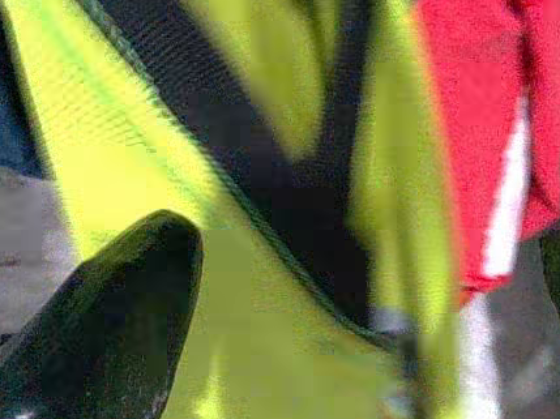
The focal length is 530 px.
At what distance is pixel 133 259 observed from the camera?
83mm

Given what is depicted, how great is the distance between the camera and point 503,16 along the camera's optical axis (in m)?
0.373

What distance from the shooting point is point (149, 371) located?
0.079 m

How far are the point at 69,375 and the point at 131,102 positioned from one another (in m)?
0.049

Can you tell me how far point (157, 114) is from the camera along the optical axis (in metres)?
0.094

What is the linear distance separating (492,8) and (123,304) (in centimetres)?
37.4

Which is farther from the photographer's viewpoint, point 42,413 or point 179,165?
point 179,165

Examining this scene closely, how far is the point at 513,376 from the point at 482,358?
0.057 meters

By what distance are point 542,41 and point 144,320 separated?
0.437 m

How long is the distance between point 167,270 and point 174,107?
0.028 meters

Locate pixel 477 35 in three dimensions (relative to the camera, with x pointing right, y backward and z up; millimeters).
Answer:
(144, -369, 127)

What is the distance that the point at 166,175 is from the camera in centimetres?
10.5

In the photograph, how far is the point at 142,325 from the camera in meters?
0.078

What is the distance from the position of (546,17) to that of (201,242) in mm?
408

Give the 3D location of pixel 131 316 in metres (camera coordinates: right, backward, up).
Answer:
(-0.020, -0.074, -0.015)

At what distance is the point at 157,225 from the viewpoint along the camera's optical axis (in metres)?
0.095

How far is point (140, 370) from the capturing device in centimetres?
7.6

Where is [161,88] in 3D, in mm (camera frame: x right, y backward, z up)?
(-20, -92, 21)

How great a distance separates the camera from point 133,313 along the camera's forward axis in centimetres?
7.5
